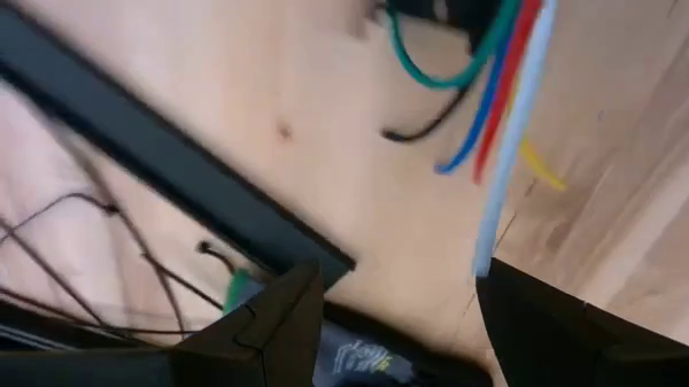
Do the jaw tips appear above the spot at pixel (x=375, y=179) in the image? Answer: no
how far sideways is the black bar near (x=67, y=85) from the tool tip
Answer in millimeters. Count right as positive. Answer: -196
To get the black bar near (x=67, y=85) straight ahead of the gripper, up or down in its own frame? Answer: up
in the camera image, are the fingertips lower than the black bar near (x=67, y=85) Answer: yes
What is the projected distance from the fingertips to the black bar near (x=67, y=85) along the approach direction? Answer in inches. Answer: 5.5
